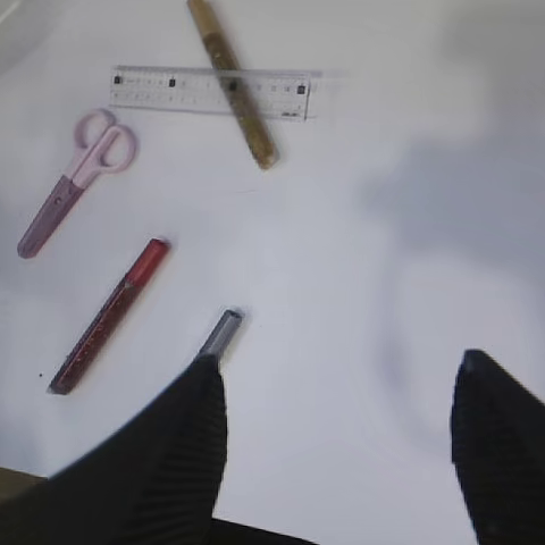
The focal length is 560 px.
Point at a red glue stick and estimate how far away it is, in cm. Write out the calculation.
Pixel: (110, 316)
Opposite edges: (56, 393), (162, 240)
Span in the image = sqrt((162 - 56)**2 + (393 - 240)**2) = 186 px
True span ~ 12.9 cm
Distance from the camera = focal length * true span / span in the image = 560 * 12.9 / 186 = 38.8 cm
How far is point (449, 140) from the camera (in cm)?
33.0
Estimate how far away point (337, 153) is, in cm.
35.0
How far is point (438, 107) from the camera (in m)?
0.334
